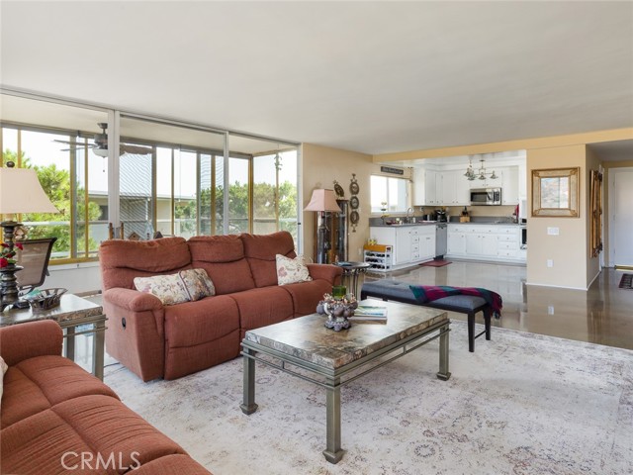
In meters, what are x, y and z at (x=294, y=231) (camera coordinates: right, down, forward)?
(-0.37, -0.11, 6.62)

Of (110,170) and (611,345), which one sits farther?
(110,170)

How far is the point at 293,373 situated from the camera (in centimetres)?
219

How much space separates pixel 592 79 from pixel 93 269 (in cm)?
521

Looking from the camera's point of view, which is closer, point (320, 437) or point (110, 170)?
point (320, 437)

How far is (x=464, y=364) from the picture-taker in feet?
10.2

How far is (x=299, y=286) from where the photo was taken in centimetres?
392

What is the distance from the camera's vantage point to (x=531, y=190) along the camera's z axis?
6.38 meters

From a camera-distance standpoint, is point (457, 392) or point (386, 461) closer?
point (386, 461)

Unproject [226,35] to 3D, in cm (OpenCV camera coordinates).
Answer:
(-58, -130, 256)

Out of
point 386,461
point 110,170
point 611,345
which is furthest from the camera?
point 110,170

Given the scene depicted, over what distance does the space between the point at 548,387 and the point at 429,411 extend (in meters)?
0.95

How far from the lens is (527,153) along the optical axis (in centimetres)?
635

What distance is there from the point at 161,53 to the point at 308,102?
1.65 metres

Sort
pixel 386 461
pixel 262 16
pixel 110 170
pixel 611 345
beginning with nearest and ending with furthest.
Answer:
pixel 386 461, pixel 262 16, pixel 611 345, pixel 110 170

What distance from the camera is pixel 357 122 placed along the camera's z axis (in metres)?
5.03

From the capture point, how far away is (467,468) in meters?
1.85

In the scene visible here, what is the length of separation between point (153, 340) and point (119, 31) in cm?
205

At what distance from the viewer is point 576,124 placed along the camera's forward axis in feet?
16.8

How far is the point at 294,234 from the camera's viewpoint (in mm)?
6617

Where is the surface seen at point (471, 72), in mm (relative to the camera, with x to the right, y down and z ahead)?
(1262, -1343, 3234)

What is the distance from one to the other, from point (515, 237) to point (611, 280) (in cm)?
252

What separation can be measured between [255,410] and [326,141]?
480cm
